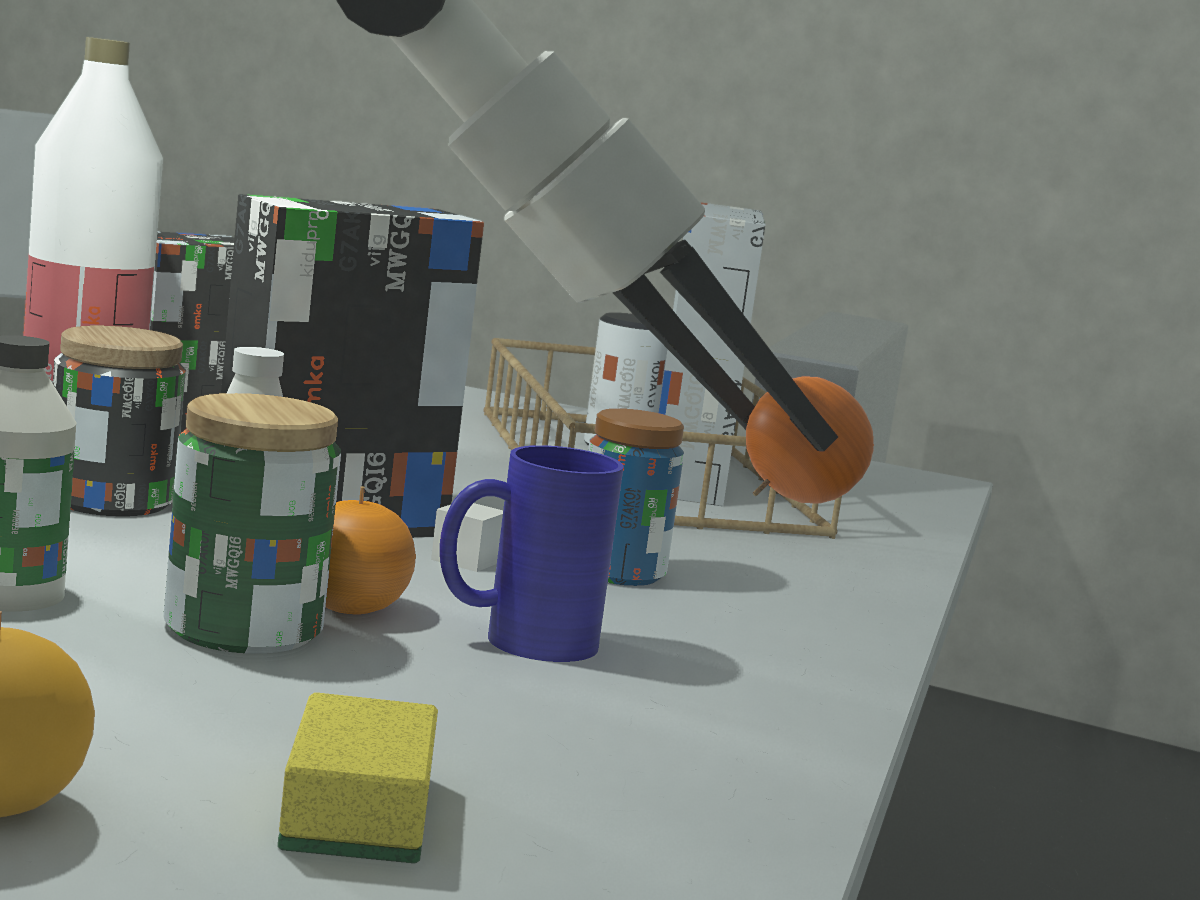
Estimate the distance between the camera and the sponge seen at x=358, y=778. (Unit: inches) Round it. Just the number. Answer: 29
Out of the cube seen at x=473, y=537 and the jar seen at x=252, y=523, which one is the farther away? Answer: cube
what depth is pixel x=628, y=11 at
(Unit: inches) Round it. Just the number. Answer: 128
Could you work out the distance between the cube seen at x=473, y=537 and the sponge seen at x=358, y=778 in inches? Round it. Just the number. Answer: 18
